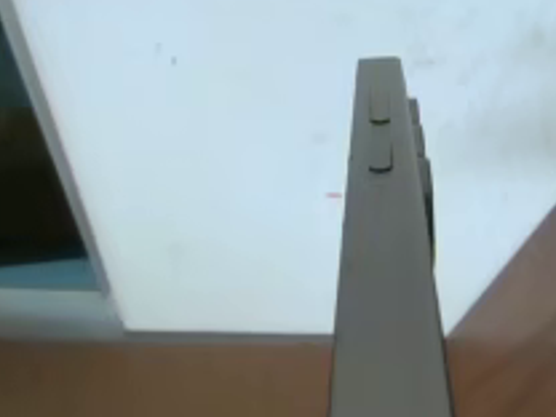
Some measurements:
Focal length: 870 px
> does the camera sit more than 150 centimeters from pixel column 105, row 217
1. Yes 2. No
2. No
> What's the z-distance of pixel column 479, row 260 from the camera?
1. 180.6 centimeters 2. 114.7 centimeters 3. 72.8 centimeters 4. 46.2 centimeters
3. 72.8 centimeters
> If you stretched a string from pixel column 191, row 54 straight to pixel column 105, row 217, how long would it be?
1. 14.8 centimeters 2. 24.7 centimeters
2. 24.7 centimeters
